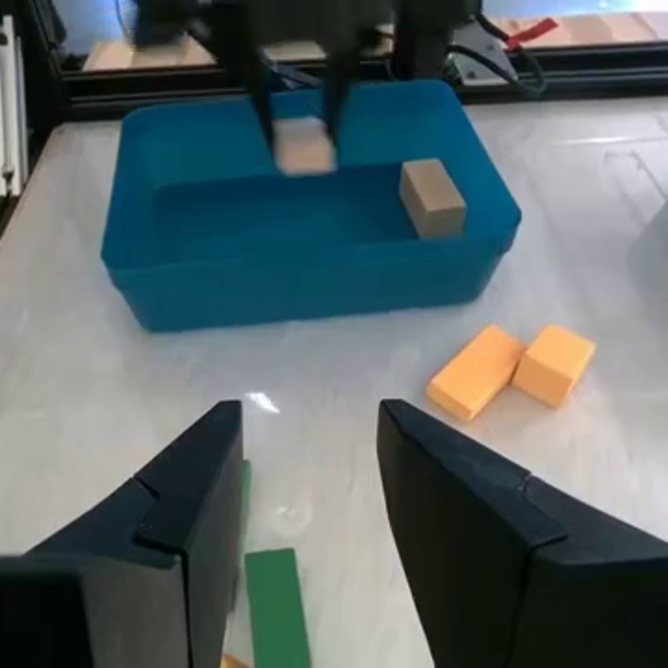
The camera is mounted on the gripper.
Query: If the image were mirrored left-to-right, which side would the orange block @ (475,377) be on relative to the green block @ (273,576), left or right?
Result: left
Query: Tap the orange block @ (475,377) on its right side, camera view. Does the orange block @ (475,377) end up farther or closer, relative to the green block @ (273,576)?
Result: closer
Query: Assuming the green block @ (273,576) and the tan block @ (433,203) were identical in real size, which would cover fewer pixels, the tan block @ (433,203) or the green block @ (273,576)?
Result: the tan block
